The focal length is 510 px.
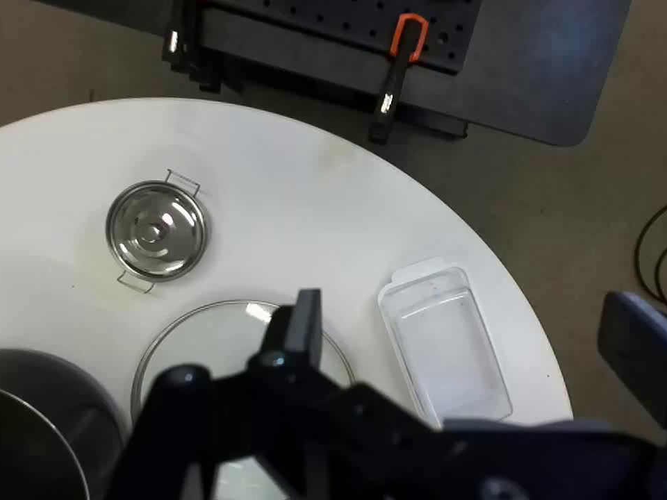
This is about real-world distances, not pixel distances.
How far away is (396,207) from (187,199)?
21.0 cm

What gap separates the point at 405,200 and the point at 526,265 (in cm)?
89.6

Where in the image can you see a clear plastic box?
[449, 341]

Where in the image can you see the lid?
(155, 229)

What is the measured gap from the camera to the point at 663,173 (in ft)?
4.124

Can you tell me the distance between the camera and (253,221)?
21.40 inches

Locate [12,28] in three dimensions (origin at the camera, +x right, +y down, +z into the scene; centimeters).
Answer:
(-78.2, -54.1, 129.9)

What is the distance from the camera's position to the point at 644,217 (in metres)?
1.274

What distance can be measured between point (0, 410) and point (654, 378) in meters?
0.633

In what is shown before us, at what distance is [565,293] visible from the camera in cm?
131.0

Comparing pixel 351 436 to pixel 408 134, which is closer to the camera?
pixel 351 436

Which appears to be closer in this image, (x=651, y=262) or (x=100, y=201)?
(x=100, y=201)

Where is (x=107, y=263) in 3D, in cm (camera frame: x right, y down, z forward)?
(-24.0, 1.5, 56.0)

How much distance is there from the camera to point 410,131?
127.4 centimetres

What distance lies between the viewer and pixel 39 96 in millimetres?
1313

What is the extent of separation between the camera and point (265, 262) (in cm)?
54.9

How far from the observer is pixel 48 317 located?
22.49 inches

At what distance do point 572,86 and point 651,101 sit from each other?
37.54 inches

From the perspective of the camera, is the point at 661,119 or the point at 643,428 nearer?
the point at 661,119
